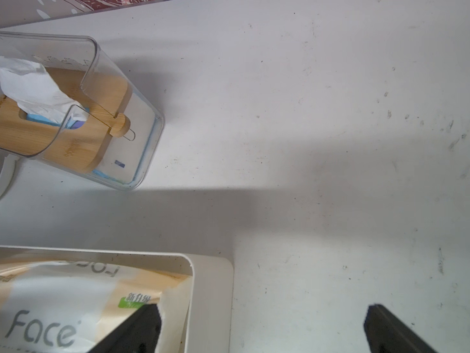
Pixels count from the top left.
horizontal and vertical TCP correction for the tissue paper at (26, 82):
21.5 centimetres to the left, 8.2 centimetres up.
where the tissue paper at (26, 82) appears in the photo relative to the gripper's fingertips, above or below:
Above.
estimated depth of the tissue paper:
19.7 centimetres.
